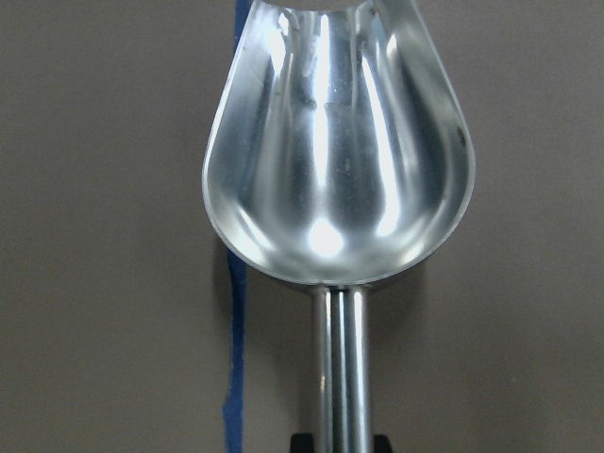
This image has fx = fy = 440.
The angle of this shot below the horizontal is 80°.
